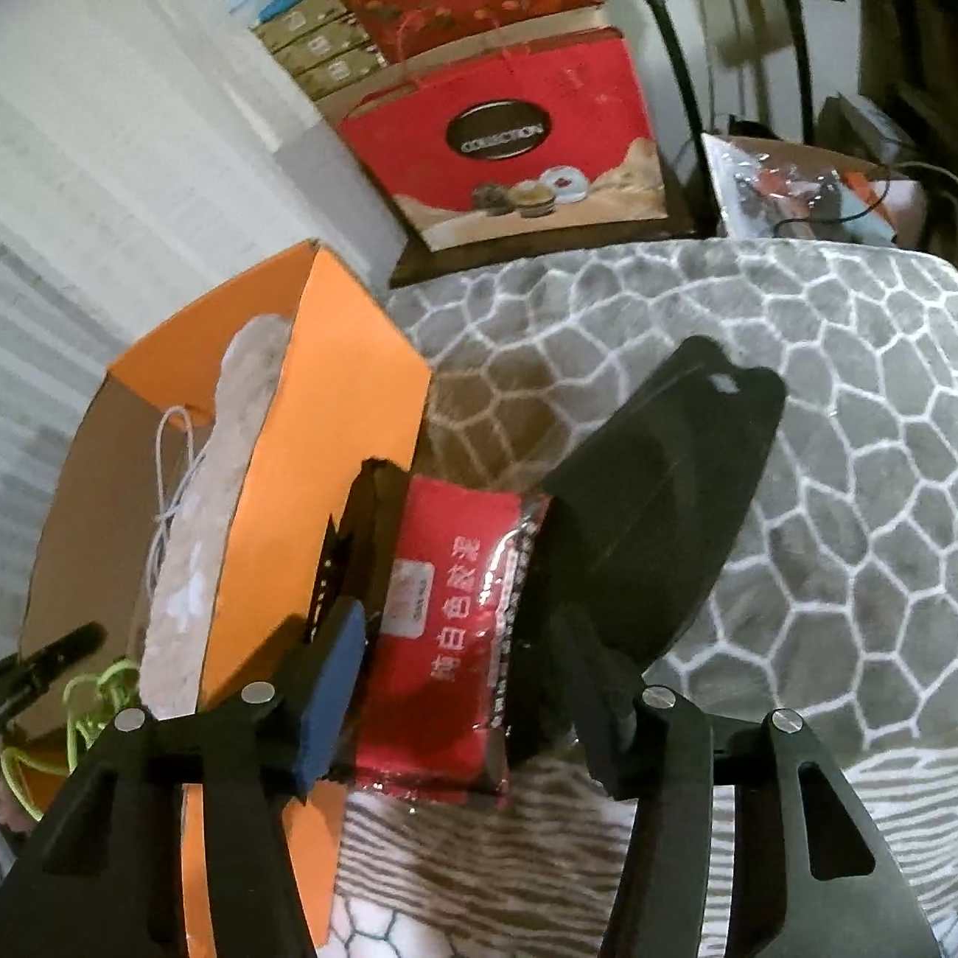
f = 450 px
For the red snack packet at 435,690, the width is 4 cm.
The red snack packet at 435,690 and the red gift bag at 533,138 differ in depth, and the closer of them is the red snack packet.
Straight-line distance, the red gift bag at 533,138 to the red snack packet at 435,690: 52 cm.
